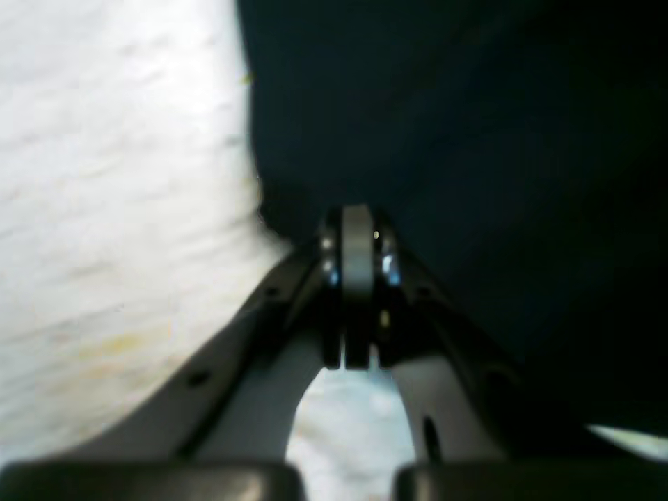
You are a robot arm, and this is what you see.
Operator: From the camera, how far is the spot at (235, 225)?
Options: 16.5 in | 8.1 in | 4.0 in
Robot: 8.1 in
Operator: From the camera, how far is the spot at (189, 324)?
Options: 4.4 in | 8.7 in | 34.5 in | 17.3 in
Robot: 8.7 in
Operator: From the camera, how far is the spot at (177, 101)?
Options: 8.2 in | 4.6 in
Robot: 8.2 in
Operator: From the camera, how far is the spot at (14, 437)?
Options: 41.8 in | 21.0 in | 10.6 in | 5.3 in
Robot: 10.6 in
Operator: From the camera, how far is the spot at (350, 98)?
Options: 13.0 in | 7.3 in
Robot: 7.3 in
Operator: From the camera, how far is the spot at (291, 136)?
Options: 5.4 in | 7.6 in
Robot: 7.6 in
